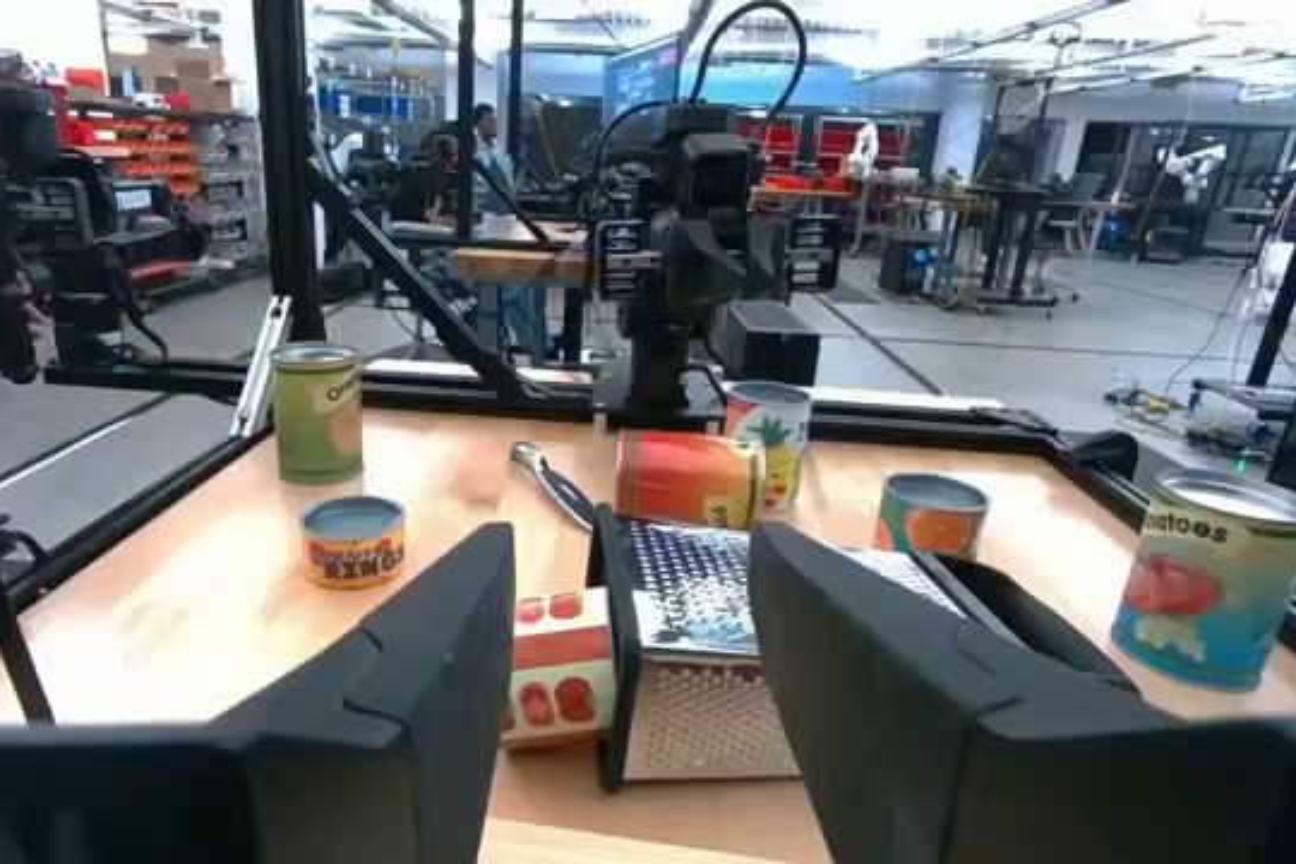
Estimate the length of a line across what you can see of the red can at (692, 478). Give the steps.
Real span: about 9.8 cm
Endpoints: (618, 470), (763, 487)
Apparent span = sqrt((763 - 618)^2 + (487 - 470)^2) = 146 px
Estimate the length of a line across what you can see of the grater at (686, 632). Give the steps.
Real span: about 11.9 cm
Endpoints: (678, 525), (699, 778)
Apparent span = sqrt((699 - 678)^2 + (778 - 525)^2) = 254 px
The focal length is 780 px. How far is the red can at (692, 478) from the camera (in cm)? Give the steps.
Distance = focal length * real span / apparent span = 780 * 9.8 / 146 = 52.4 cm
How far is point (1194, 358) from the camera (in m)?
4.325
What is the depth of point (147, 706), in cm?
35.9
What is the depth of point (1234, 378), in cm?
404.6
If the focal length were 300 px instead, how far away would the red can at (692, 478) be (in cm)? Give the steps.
Distance = focal length * real span / apparent span = 300 * 9.8 / 146 = 20.1 cm
